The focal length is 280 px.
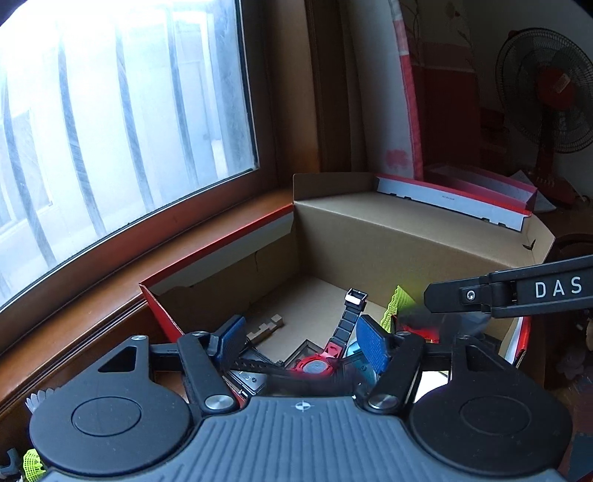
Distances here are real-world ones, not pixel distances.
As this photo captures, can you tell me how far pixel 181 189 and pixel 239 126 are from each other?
0.179 m

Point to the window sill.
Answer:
[111,296]

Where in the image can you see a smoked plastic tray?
[248, 380]

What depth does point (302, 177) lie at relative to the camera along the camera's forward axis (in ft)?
1.332

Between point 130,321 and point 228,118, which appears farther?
point 228,118

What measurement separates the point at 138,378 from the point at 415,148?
1.743 ft

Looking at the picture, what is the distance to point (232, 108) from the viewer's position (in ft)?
1.518

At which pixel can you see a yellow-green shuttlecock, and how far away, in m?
[394,305], 0.295 m

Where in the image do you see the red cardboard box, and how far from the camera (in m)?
(389, 237), 0.312 m

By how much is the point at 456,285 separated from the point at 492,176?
0.611 meters

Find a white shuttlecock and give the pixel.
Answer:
(40, 395)

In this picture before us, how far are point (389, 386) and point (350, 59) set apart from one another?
567 millimetres

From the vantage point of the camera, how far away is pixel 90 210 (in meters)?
0.387

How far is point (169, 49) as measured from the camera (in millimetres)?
395

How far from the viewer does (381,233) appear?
0.318 m

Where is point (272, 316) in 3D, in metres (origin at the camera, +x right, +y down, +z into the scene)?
(-0.041, 0.084, 0.368)

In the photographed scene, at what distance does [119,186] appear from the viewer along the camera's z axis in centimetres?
42.4

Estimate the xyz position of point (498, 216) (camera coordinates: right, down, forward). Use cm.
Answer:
(34.0, -6.5, 39.4)

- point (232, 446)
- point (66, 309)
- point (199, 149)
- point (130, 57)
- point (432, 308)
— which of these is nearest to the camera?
point (232, 446)

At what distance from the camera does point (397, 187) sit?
0.520 metres

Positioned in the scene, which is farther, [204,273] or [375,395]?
[204,273]

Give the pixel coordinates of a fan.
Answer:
[548,104]

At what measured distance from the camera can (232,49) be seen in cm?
39.2
